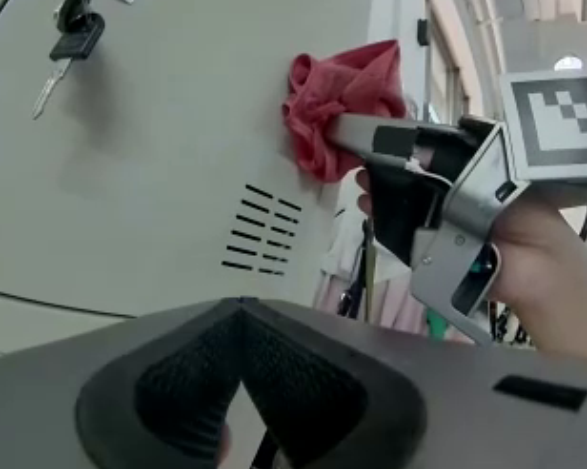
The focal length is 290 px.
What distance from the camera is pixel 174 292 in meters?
0.17

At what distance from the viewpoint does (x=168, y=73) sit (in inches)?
5.36

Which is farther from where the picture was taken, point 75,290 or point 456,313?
point 456,313

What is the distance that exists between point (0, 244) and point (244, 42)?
19.5cm

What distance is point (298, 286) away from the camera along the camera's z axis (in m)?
0.27

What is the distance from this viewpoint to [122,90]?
4.70 inches

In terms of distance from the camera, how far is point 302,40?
0.21 metres

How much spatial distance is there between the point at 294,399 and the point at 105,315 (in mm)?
114

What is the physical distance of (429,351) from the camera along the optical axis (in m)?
0.09

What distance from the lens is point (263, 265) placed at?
0.751ft

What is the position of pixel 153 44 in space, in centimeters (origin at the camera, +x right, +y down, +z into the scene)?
(-7.6, -10.5, 12.4)

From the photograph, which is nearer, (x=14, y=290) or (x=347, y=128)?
(x=14, y=290)

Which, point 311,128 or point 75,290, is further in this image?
point 311,128

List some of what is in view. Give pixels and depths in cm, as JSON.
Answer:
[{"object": "cloth", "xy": [345, 101], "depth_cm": 21.0}]

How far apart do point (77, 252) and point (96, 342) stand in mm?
73

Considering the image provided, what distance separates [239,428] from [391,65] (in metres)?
0.33

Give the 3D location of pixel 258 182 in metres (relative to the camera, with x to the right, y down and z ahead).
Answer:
(-0.025, -0.038, 0.207)

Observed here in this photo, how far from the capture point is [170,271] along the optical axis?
168 mm
